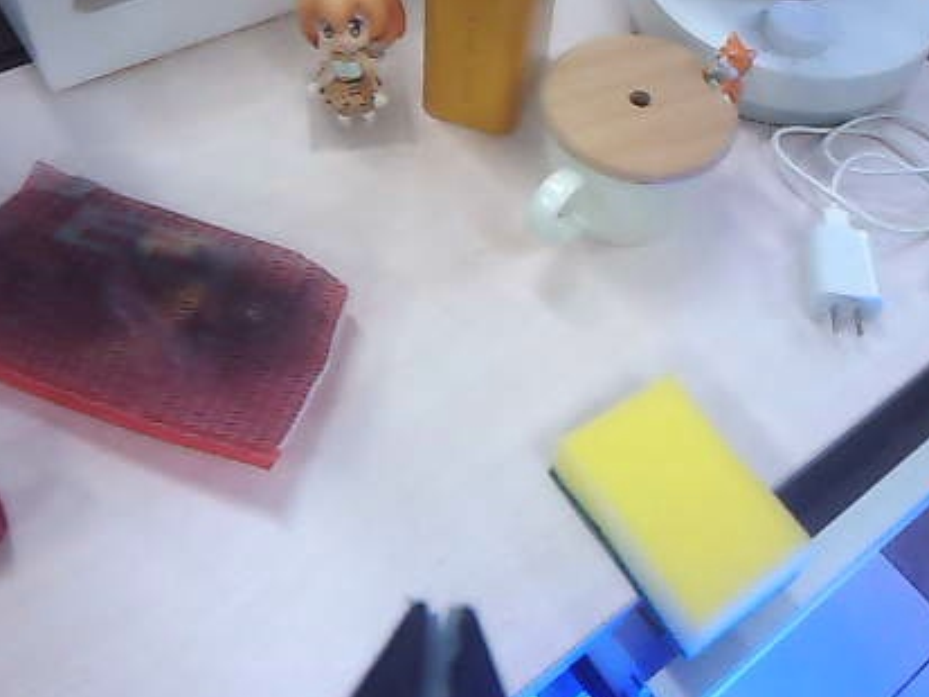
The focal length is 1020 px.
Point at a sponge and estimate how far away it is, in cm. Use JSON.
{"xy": [705, 538], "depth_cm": 44.1}
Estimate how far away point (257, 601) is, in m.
0.434
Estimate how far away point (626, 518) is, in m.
0.443
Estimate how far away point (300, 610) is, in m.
0.433
